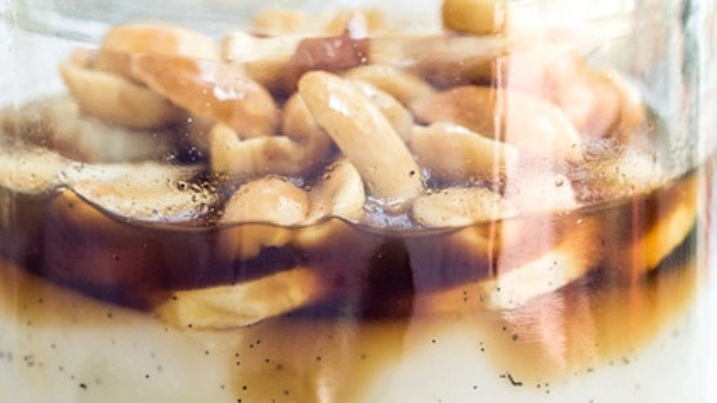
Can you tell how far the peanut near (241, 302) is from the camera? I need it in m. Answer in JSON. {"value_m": 0.316}
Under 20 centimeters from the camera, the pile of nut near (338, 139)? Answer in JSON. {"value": false}
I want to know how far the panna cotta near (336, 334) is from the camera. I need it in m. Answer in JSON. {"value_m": 0.315}
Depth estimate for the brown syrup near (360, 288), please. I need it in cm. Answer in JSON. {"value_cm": 31.4}
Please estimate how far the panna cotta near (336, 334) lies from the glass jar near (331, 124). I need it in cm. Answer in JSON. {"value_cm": 2.0}
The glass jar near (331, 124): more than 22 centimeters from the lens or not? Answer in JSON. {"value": true}
